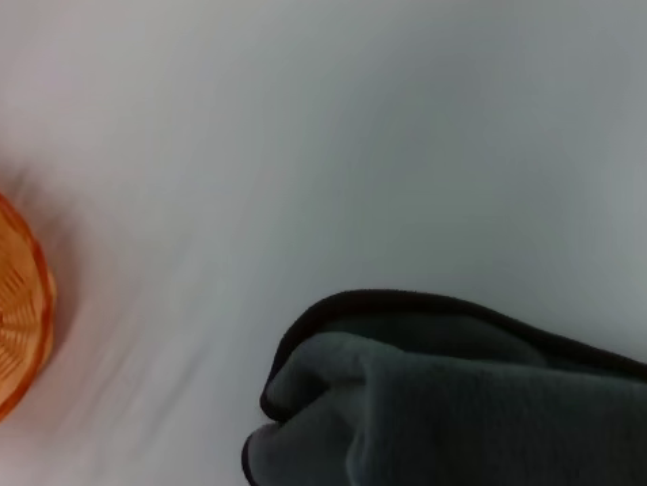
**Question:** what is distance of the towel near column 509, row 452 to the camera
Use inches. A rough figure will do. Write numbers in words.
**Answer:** ten inches

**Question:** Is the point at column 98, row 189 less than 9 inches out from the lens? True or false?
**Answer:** false

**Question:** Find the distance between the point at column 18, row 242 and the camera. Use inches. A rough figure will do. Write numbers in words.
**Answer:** fourteen inches

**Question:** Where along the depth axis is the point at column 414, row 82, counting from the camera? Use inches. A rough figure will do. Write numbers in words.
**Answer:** thirteen inches

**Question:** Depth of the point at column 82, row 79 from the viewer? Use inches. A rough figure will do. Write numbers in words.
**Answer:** fourteen inches

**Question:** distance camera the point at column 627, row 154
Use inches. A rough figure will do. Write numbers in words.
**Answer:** thirteen inches

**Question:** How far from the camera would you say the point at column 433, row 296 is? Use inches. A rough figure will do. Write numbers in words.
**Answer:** thirteen inches

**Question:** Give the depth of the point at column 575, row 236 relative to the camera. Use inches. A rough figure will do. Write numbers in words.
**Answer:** thirteen inches

